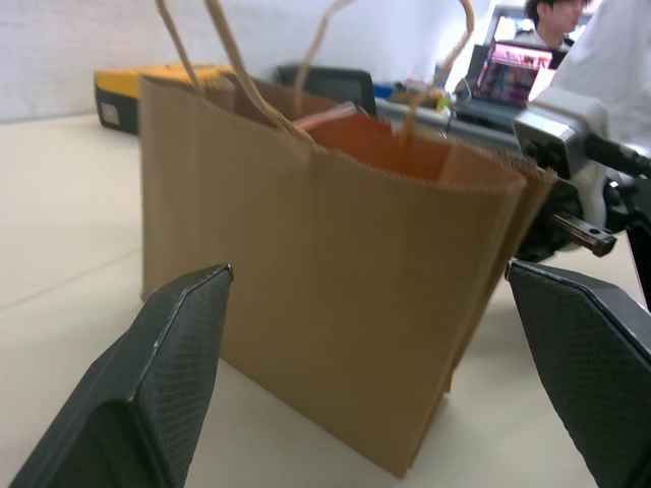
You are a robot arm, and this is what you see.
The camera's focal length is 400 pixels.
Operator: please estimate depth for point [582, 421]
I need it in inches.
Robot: 2.8 inches
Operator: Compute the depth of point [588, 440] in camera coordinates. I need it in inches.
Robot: 2.8 inches
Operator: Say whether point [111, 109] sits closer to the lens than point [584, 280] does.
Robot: Nope
